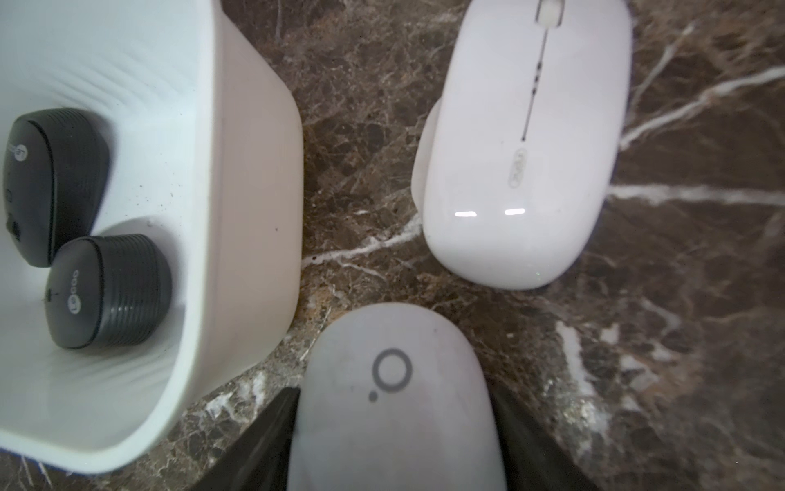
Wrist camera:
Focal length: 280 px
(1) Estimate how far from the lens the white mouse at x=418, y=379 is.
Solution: 7.4 cm.
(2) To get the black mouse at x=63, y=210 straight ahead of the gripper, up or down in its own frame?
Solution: Up.
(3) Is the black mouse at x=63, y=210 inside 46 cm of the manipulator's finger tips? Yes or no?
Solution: Yes.
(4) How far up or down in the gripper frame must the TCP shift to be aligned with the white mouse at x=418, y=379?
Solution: Up: 2.5 cm.
